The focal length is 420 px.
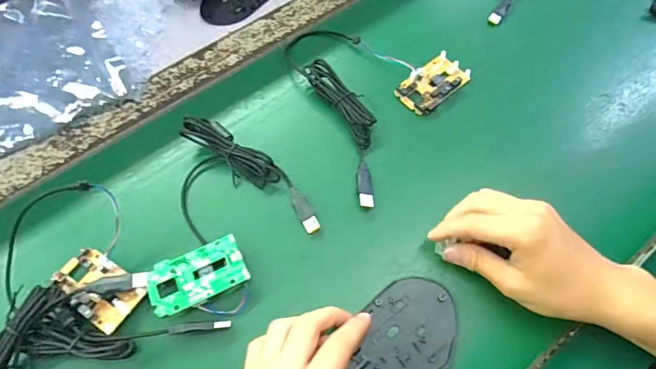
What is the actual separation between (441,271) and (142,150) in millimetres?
313

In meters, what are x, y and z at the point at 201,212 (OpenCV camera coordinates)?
(-0.119, 0.026, 0.396)

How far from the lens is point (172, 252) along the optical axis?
374 millimetres

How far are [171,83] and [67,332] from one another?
26.8 cm

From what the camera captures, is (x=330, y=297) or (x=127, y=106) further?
(x=127, y=106)

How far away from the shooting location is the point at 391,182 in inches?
16.06

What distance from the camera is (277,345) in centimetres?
30.1

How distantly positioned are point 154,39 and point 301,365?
0.409 meters

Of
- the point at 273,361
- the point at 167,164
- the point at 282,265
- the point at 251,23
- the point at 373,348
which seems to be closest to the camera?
the point at 273,361

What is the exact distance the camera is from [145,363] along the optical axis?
339 mm

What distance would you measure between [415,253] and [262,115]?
21.1cm

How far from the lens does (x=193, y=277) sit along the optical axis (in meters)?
0.350

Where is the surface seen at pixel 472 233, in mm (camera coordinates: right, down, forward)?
(113, 38, 329)

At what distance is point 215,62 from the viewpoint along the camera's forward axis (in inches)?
19.00

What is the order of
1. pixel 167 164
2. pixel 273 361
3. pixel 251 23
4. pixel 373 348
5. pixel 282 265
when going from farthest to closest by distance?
pixel 251 23, pixel 167 164, pixel 282 265, pixel 373 348, pixel 273 361

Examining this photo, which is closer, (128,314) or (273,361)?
(273,361)

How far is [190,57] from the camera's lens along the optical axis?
48.6 cm

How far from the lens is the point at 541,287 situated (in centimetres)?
30.6

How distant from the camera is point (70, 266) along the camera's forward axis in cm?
36.5

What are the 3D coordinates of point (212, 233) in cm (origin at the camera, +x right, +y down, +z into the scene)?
(-10.6, 4.5, 38.5)

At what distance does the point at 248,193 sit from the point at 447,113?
0.743ft

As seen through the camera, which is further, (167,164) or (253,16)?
(253,16)

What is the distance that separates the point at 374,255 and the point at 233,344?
14.1 centimetres
